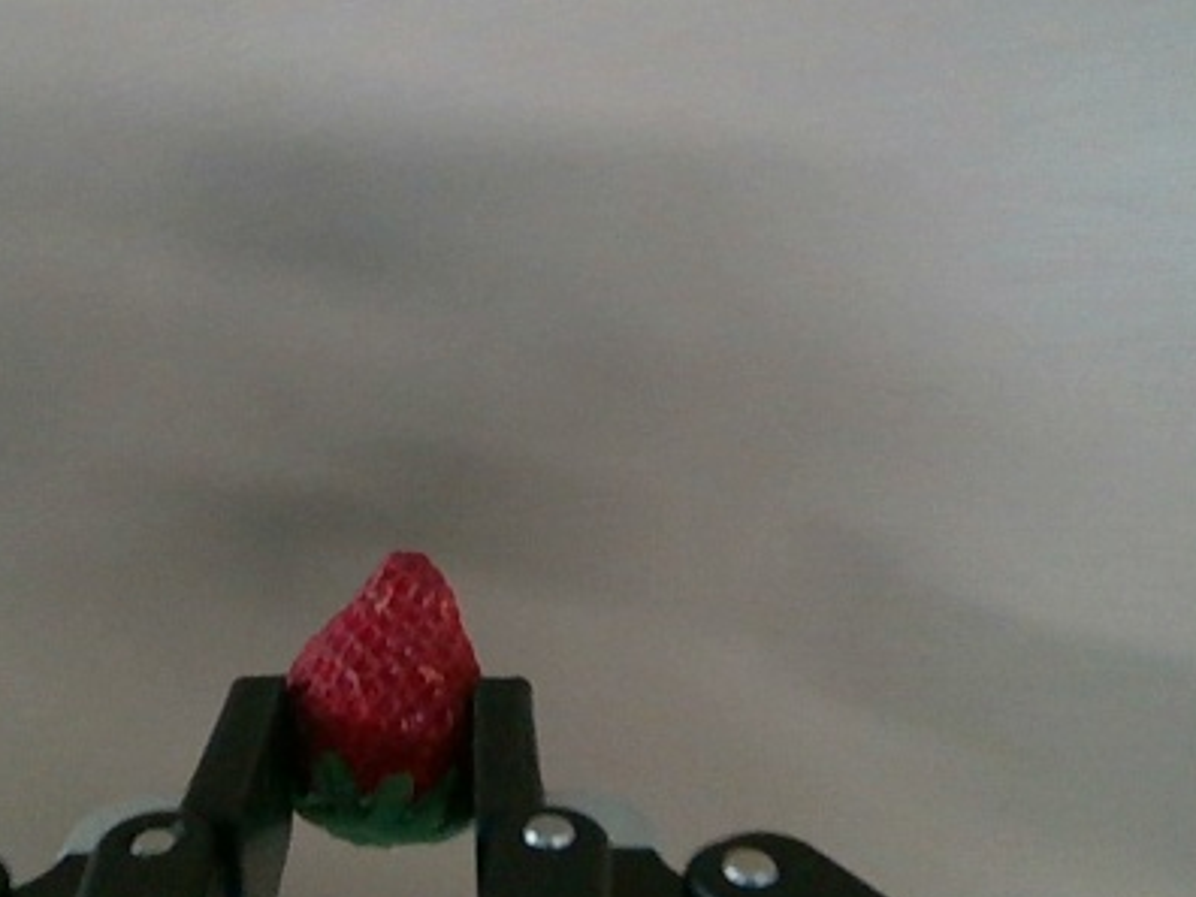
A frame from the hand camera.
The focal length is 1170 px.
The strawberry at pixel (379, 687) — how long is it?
About 0.036 m.
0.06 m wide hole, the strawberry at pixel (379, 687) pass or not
Yes.
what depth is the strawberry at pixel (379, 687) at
About 0.149 m.
